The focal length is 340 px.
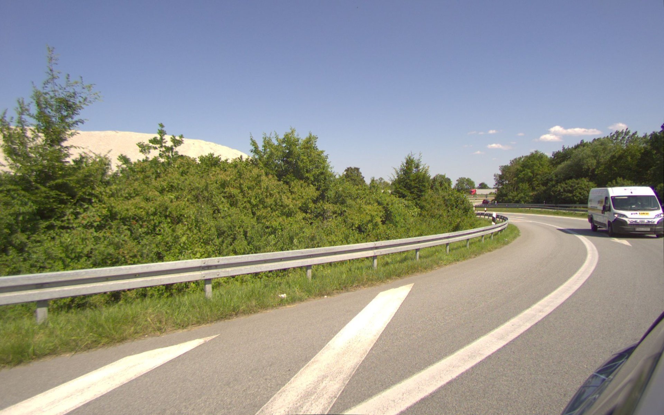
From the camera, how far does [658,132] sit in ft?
163

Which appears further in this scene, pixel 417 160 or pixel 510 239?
pixel 417 160

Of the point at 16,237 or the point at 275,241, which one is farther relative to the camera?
the point at 275,241

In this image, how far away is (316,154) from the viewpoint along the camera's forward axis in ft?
40.6

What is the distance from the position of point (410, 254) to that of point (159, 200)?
7061 millimetres

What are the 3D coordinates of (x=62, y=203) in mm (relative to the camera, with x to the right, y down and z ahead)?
(-5640, 3, 7300)

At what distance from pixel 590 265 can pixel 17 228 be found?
12875 mm

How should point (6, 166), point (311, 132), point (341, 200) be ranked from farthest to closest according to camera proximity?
point (341, 200), point (311, 132), point (6, 166)

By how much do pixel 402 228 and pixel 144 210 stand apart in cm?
1039

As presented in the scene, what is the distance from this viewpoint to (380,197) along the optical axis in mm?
16136

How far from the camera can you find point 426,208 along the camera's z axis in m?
18.7

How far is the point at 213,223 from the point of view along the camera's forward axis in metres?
9.49

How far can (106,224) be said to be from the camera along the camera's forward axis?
24.4 feet

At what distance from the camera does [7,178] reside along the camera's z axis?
673 centimetres

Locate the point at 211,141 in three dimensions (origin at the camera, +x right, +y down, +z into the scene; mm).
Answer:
(-10879, -5572, 32295)

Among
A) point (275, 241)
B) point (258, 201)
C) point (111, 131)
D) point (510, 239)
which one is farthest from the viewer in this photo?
point (111, 131)

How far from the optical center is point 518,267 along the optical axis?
28.7ft

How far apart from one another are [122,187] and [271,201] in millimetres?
3943

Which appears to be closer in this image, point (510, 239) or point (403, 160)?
point (510, 239)

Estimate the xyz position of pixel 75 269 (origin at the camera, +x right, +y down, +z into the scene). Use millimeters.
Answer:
(-4497, 1136, 6134)

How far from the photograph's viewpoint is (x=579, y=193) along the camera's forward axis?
184 ft

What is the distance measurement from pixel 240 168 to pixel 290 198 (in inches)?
141

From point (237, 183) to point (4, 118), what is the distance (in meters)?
5.68
